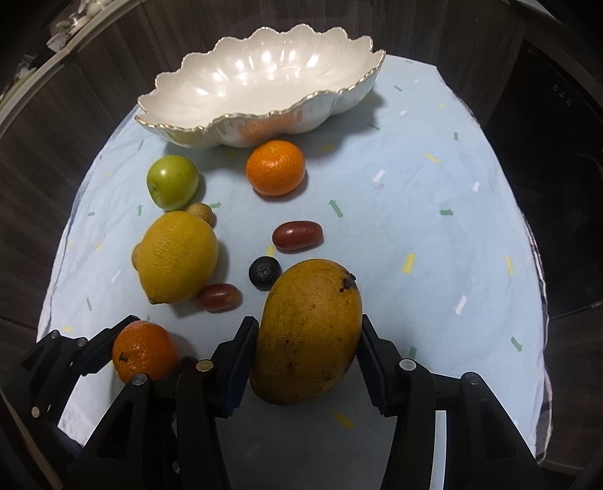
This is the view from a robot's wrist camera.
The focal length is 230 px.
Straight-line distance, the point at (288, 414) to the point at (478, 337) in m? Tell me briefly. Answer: About 0.137 meters, straight-line.
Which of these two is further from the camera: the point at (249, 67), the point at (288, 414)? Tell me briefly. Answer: The point at (249, 67) is the farther one.
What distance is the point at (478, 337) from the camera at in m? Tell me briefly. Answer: Its depth is about 0.122 meters.
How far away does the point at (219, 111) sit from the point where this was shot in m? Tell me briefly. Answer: About 0.227 meters from the camera.
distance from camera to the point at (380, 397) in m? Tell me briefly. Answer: Close to 0.068 meters.
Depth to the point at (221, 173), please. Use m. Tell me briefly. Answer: That's 0.193 meters.
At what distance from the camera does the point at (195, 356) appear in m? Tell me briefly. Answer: Roughly 0.136 meters.
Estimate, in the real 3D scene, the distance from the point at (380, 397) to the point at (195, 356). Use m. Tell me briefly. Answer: Somewhere around 0.123 meters.
